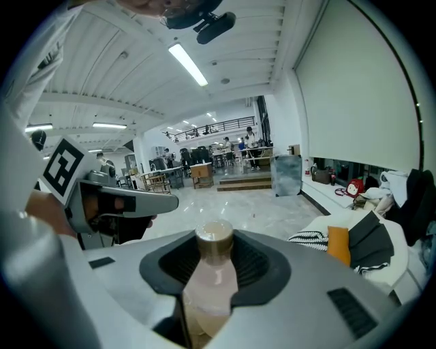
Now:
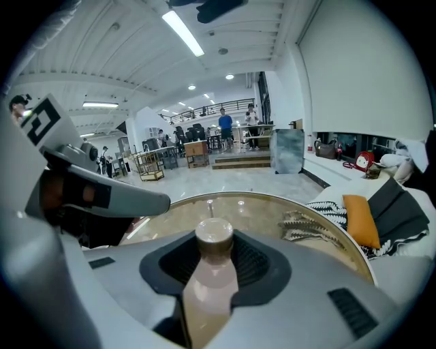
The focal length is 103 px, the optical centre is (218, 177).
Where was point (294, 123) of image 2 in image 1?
[292, 148]
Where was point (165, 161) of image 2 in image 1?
[171, 181]
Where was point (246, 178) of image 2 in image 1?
[249, 202]
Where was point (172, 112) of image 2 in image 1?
[176, 130]
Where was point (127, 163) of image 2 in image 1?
[134, 181]
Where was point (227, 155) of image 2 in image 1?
[231, 176]
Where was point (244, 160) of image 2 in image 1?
[246, 182]
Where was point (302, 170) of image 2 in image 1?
[300, 192]
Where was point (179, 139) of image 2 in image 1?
[185, 160]
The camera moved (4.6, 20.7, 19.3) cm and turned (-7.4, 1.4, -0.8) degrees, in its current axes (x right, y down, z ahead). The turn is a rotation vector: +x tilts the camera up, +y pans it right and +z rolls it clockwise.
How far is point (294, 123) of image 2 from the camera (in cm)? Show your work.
Same point in image 1: (292, 148)
Lens distortion: too large to triangulate
Depth ≈ 153.9 cm
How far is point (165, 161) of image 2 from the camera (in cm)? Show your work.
Same point in image 1: (171, 181)
Lens distortion: small
With the camera's turn undone = (171, 181) rotated by (7.4, -1.4, 0.8) degrees = (168, 167)
Shift in y = 167 - 161 = 6 px, too small to triangulate
Depth ≈ 343.8 cm
